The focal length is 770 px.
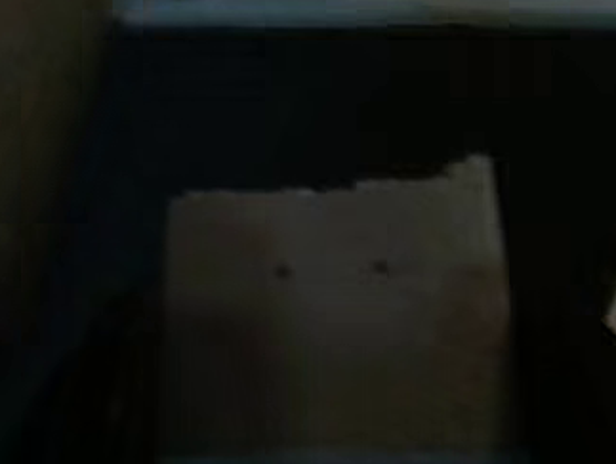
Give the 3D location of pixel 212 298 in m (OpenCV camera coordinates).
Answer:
(-0.011, 0.008, 0.091)

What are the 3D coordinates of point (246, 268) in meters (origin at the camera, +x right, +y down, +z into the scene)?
(-0.007, 0.004, 0.090)

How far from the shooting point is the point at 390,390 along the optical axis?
0.092 metres

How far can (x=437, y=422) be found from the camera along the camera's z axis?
77 mm

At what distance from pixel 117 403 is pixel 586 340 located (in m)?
0.051

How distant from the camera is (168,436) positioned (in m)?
0.083

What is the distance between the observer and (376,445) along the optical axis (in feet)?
0.319

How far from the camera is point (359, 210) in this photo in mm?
97

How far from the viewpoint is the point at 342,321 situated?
0.089m

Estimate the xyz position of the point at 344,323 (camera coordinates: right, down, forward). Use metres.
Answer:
(0.004, 0.010, 0.089)

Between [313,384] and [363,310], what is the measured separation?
0.010 m

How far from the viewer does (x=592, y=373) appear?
84 mm

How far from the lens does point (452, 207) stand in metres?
0.088

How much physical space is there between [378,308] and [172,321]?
0.94 inches

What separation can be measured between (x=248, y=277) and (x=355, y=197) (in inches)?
0.73

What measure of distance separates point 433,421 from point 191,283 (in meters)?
0.033

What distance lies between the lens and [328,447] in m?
0.086
